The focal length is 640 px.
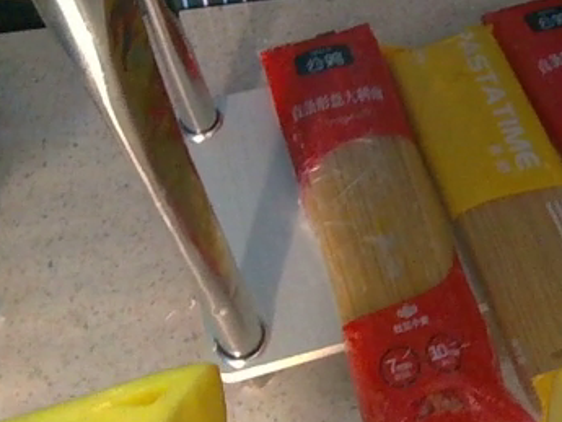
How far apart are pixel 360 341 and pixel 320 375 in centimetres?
9.8

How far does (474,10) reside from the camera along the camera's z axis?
1.890 feet

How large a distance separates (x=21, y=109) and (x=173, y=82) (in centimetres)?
21.5

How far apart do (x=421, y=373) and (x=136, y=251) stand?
0.802 ft

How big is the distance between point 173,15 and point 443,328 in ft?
0.74

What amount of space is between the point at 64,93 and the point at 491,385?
0.42m

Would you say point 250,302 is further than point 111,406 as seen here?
Yes

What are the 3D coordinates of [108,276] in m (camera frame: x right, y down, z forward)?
(-0.119, 0.045, 0.471)

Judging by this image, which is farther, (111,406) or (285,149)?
(285,149)

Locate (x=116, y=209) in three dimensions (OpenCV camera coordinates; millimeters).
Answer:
(-121, -2, 499)

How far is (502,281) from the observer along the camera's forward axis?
348mm

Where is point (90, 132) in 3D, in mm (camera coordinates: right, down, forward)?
(-152, -64, 538)

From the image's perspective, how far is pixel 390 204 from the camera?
36.7cm

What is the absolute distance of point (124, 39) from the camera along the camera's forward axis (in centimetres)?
16.1

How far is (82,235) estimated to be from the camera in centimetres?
49.0

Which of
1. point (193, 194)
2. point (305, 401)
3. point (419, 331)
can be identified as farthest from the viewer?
point (305, 401)

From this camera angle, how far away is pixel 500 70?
421mm

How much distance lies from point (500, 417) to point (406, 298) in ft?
0.25

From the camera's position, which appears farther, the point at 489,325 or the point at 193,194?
the point at 489,325

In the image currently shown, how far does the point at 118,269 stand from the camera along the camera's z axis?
18.63 inches

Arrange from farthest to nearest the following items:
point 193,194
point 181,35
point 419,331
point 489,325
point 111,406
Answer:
point 181,35, point 489,325, point 419,331, point 193,194, point 111,406

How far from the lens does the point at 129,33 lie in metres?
0.16

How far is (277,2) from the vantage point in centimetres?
60.0
